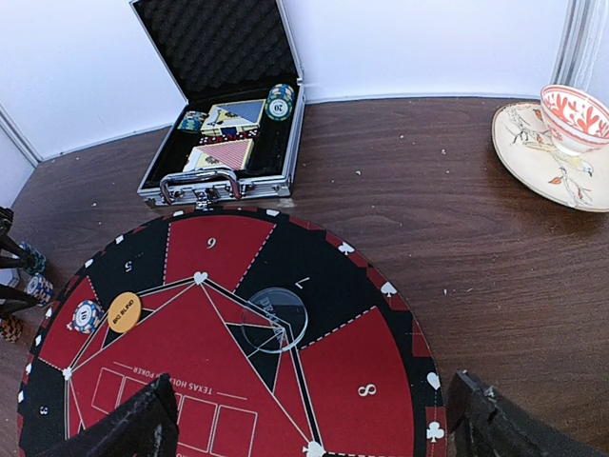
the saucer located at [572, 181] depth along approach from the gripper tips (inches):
9.1
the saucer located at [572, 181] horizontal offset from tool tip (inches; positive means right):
12.3
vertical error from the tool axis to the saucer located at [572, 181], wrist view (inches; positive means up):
0.7
